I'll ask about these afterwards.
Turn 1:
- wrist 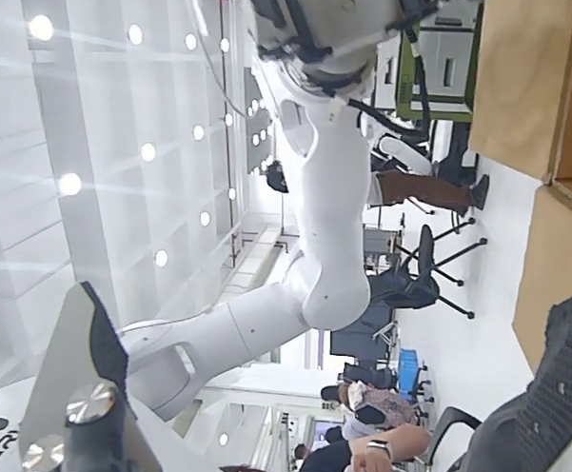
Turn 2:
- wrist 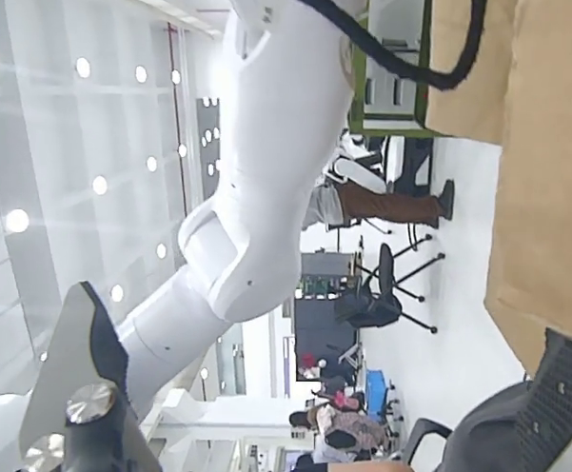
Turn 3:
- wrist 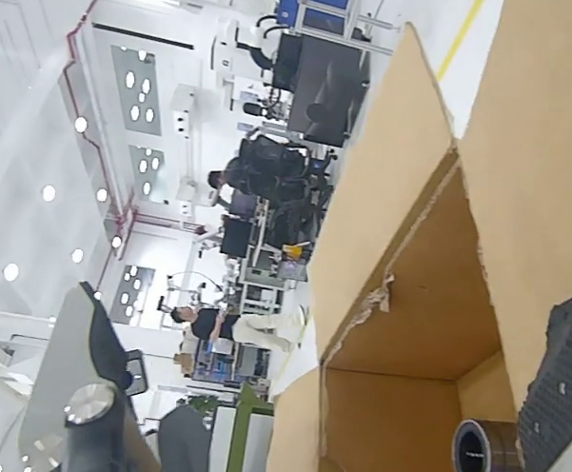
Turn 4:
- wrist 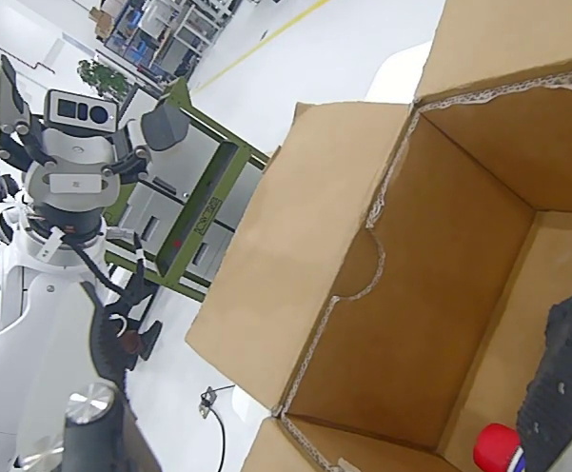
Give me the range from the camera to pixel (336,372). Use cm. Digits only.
29.6

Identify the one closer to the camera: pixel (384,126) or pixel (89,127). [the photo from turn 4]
pixel (384,126)

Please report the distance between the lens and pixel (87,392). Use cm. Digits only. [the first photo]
8.8

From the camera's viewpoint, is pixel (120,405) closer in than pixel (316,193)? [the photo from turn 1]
Yes.

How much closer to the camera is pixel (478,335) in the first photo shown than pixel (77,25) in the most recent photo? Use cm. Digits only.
251.8

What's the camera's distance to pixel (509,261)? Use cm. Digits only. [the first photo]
244.6

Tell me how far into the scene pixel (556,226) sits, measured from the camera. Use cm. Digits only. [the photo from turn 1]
26.0

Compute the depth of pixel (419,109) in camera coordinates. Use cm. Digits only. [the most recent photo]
30.1

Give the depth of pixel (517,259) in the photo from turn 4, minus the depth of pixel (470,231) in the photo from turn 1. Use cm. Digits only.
-292.9

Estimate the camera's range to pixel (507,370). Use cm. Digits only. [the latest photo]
32.3

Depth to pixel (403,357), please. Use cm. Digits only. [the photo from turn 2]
393.3

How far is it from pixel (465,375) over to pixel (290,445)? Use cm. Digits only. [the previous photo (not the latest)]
20.4

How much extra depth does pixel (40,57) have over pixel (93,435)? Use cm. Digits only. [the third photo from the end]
508.6

